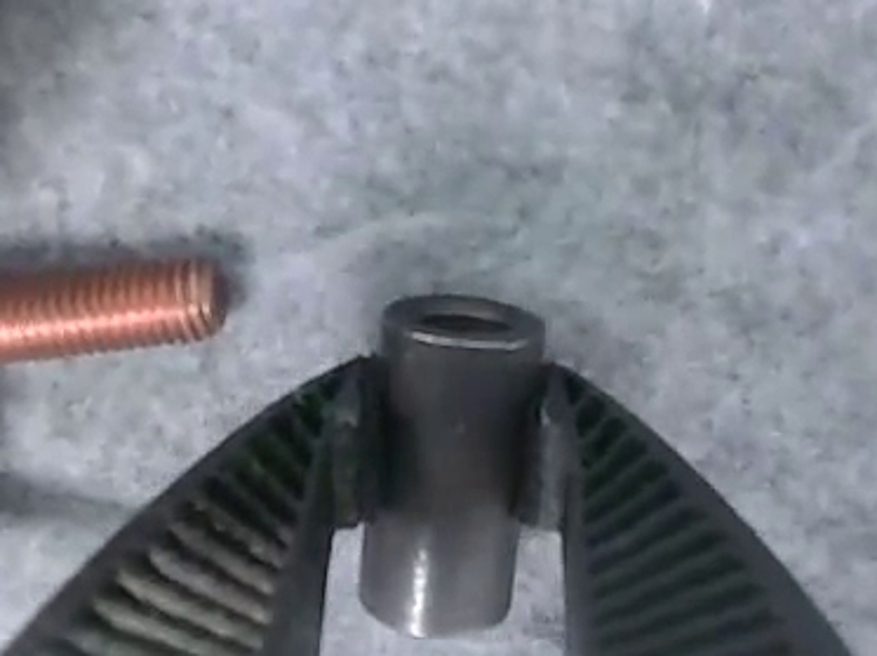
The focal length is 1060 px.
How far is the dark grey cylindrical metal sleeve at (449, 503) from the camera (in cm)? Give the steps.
True size ~ 3.7 cm
Edges: (439, 635), (465, 297)
Size in pixels = sqrt((465 - 439)**2 + (635 - 297)**2) = 339 px
Depth = focal length * true size / size in pixels = 1060 * 3.7 / 339 = 11.6 cm
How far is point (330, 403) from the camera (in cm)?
11.4
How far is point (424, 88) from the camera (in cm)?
12.1
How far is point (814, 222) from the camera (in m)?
0.122
